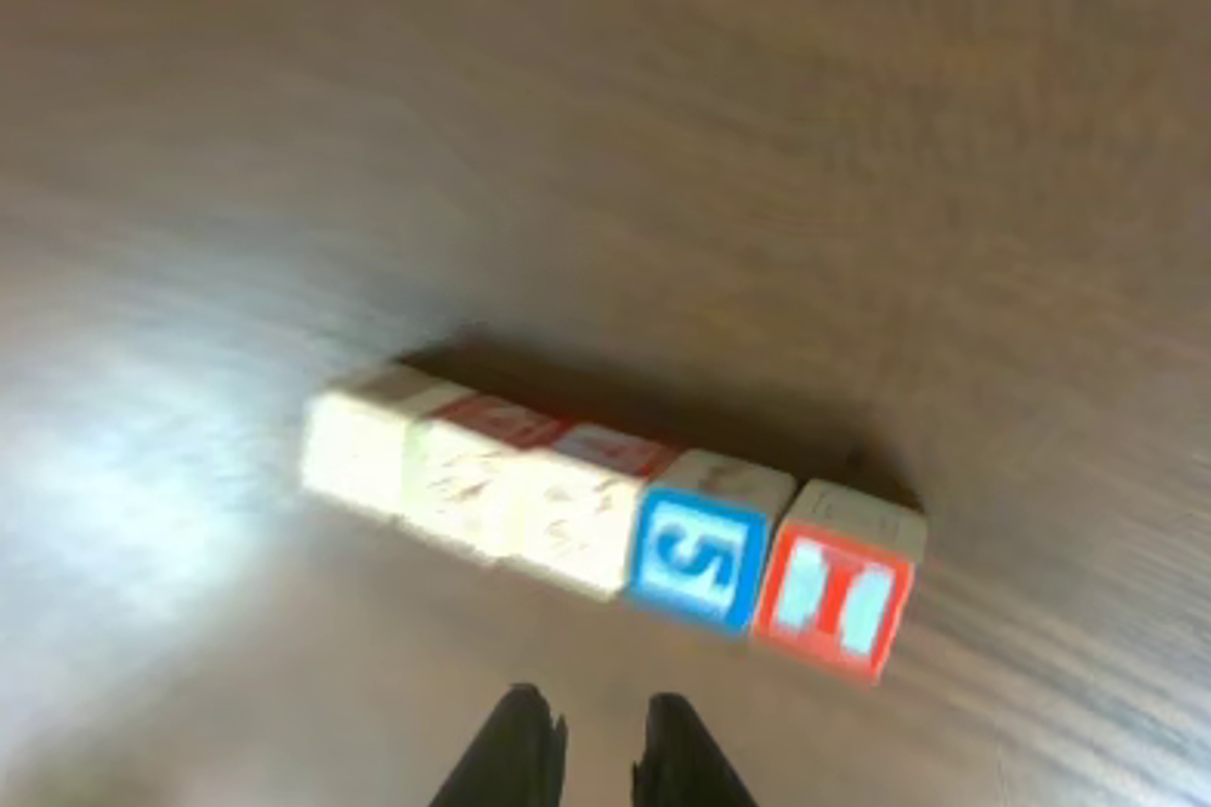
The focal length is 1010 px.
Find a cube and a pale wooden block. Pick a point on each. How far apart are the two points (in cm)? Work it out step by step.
Cube: pixel (712, 502), depth ≈ 23.0 cm
Pale wooden block: pixel (362, 418), depth ≈ 26.3 cm
Offset in the image plane ≈ 8.9 cm
Depth offset = 26.3 - 23.0 = 3.3 cm
Straight-line distance = √(offset in the image plane² + depth offset²) = √(8.9² + 3.3²) = 9.5 cm
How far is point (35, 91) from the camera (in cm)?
32.5
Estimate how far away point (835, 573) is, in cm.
22.0
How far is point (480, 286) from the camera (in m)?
0.275
